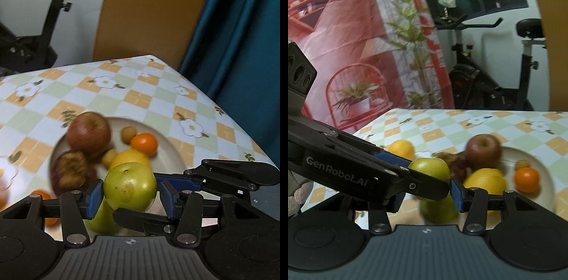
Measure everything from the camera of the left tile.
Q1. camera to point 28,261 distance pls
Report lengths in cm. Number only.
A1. 4.2

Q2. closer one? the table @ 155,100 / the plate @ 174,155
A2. plate

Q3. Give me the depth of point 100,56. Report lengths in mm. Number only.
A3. 595

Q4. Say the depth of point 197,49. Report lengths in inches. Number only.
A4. 23.1

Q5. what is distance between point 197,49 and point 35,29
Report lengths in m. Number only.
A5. 1.018

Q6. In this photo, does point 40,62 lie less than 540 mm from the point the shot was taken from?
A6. No.

